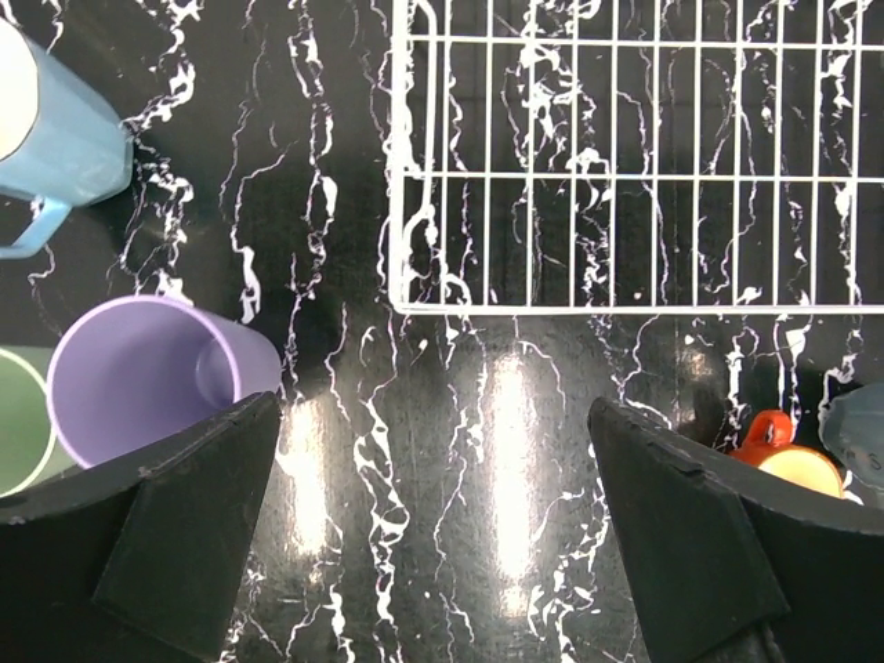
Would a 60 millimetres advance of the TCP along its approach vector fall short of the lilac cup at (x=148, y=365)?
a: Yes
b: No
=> a
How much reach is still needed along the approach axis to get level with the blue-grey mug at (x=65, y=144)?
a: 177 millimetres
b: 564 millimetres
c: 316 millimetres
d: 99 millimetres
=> a
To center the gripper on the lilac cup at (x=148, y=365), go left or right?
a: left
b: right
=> a
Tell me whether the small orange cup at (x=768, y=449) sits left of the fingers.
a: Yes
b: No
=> b
